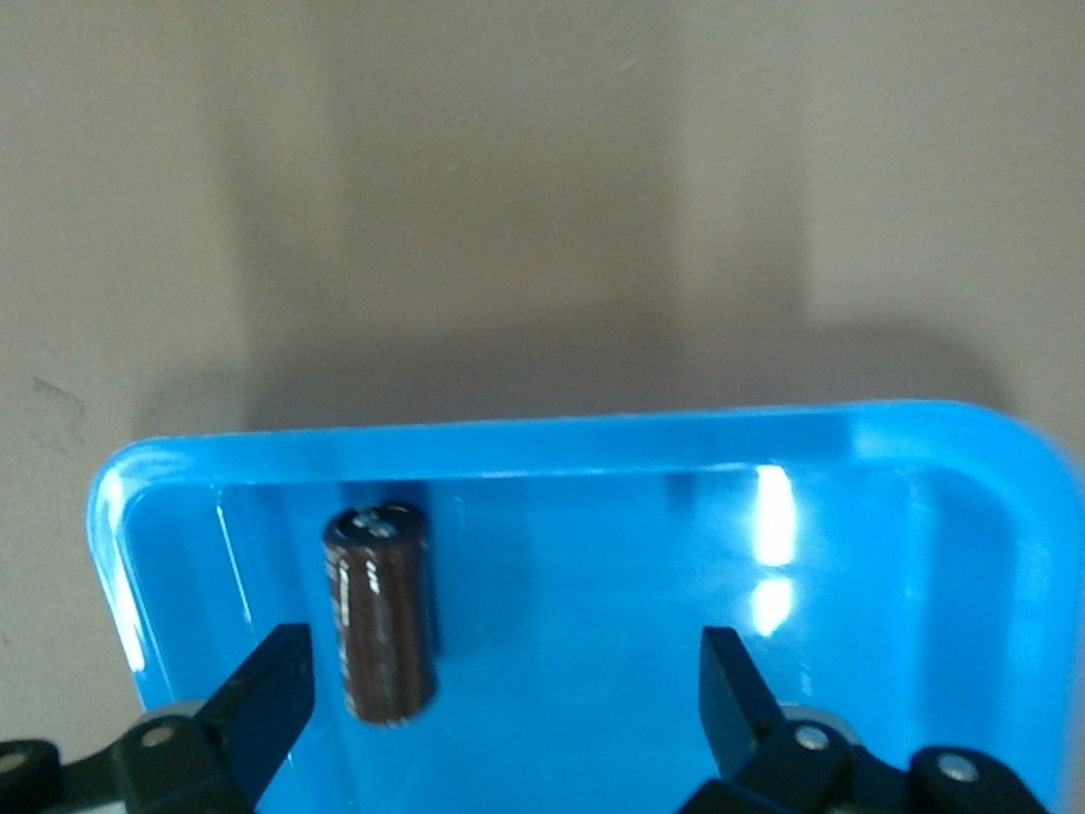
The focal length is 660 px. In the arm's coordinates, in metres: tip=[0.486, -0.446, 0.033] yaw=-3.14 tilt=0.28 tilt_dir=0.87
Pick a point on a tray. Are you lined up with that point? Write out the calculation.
Tray: pixel (678, 594)
Spot straight below the gripper: (536, 581)
Error right in the picture ≈ 0.043 m
Error up in the picture ≈ 0.000 m
Picture right, in the arm's axes = (cos(yaw), sin(yaw)) = (cos(-3.14), sin(-3.14)) = (-1.000, -0.002)
Picture up, in the arm's axes = (-sin(yaw), cos(yaw)) = (0.002, -1.000)
Move = error right × picture right + error up × picture up = 0.043 × (-1.000, -0.002) + 0.000 × (0.002, -1.000) = (-0.043, 0.000) m
Goal = tip + move = (0.486, -0.446) + (-0.043, 0.000) = (0.443, -0.446) m
Length of the move = √((-0.043)² + 0.000²) = 0.043 m
Lined up (within 0.02 m)? 0.043 ≥ 0.02, so no
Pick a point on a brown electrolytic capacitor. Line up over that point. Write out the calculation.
Brown electrolytic capacitor: pixel (382, 609)
Spot straight below the gripper: (536, 581)
Error right in the picture ≈ -0.039 m
Error up in the picture ≈ 0.002 m
Picture right, in the arm's axes = (cos(yaw), sin(yaw)) = (cos(-3.14), sin(-3.14)) = (-1.000, -0.002)
Picture up, in the arm's axes = (-sin(yaw), cos(yaw)) = (0.002, -1.000)
Move = error right × picture right + error up × picture up = -0.039 × (-1.000, -0.002) + 0.002 × (0.002, -1.000) = (0.039, -0.002) m
Goal = tip + move = (0.486, -0.446) + (0.039, -0.002) = (0.525, -0.448) m
Length of the move = √(0.039² + (-0.002)²) = 0.039 m
Lined up before moving (within 0.02 m)? 0.039 ≥ 0.02, so no
